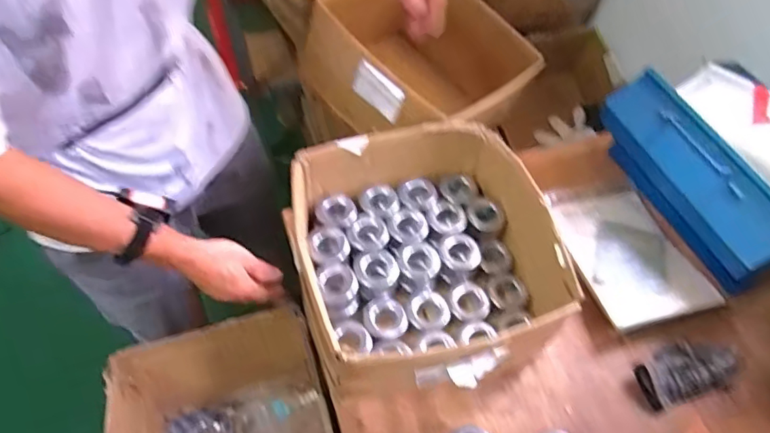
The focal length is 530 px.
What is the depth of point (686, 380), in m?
0.74
